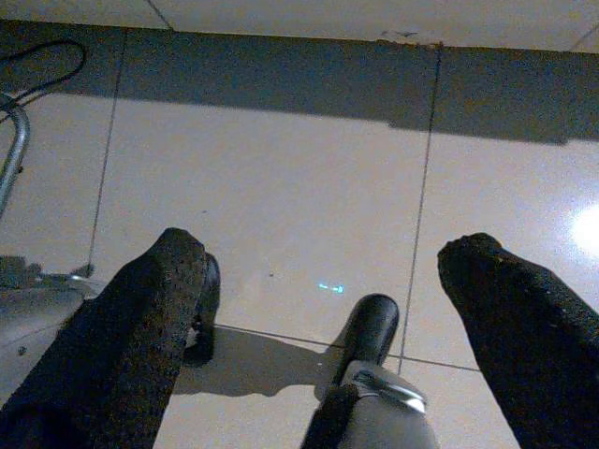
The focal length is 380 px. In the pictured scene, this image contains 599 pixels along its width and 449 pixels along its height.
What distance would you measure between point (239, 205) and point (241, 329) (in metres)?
0.21

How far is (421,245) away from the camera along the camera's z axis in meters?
0.60

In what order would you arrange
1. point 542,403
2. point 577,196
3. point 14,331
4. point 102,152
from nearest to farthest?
point 542,403, point 14,331, point 577,196, point 102,152

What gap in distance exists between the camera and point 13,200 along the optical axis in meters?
0.70

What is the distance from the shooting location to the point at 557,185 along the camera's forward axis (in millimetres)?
578

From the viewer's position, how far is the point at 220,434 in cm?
62.6

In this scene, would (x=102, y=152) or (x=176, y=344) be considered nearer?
(x=176, y=344)

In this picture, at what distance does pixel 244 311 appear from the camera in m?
0.63

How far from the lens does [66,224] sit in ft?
2.25

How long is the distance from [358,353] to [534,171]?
395mm

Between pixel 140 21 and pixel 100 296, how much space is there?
25.20 inches

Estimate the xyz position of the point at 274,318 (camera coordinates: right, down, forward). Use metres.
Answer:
(-0.038, 0.169, 0.625)

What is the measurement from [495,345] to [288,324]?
565 mm

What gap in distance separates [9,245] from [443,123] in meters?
0.81

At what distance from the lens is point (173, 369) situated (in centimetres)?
7.9

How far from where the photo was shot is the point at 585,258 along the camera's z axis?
0.56 m

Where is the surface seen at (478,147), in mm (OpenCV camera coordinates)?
(292, -113, 597)

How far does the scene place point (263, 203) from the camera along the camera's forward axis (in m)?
0.64

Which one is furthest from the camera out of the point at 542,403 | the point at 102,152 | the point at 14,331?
the point at 102,152

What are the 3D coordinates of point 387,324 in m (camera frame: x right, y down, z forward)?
(0.138, 0.164, 0.574)

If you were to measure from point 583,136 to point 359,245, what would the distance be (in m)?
0.39

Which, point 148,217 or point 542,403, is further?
point 148,217

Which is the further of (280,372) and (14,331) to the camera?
(280,372)
